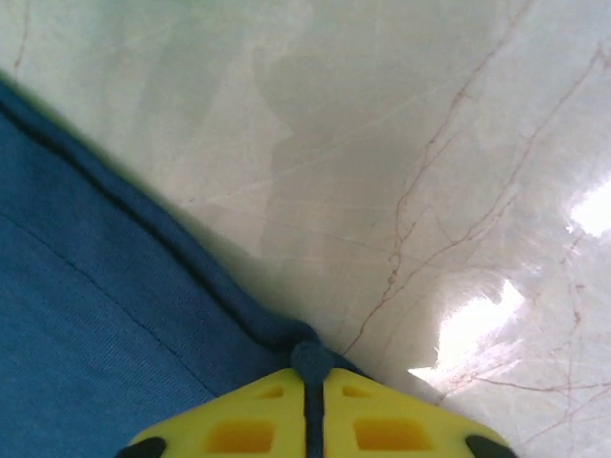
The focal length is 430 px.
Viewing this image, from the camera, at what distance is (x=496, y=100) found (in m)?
0.07

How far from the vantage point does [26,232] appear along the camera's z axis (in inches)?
3.58

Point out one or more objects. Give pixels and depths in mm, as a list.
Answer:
- hem (126,228): 87 mm

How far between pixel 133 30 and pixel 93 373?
8.1 cm

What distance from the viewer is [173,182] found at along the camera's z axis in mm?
85

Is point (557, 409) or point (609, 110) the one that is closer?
point (609, 110)

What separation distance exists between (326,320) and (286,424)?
28mm

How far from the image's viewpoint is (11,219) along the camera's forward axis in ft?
0.30

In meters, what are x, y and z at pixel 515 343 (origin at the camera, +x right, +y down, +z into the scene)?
(0.042, 0.023, 0.086)

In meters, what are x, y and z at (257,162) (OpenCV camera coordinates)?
(-0.009, -0.012, 0.080)

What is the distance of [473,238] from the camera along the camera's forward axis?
79 mm

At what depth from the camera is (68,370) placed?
10.9 centimetres

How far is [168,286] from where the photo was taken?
0.09 m

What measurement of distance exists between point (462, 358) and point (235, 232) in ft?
0.18

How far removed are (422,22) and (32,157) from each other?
0.251 feet

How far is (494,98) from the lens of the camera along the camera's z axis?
6.9cm
